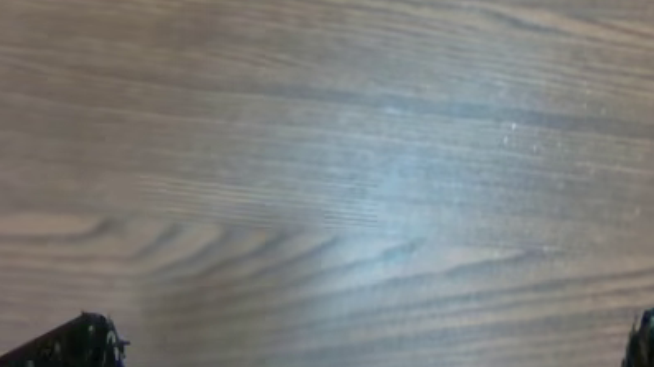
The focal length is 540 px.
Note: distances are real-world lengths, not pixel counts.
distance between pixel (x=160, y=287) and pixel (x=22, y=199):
0.093 m
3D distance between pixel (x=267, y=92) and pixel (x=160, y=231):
0.103 m
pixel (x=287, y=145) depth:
0.330 m
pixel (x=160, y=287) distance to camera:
0.318 m
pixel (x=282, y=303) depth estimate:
0.319 m
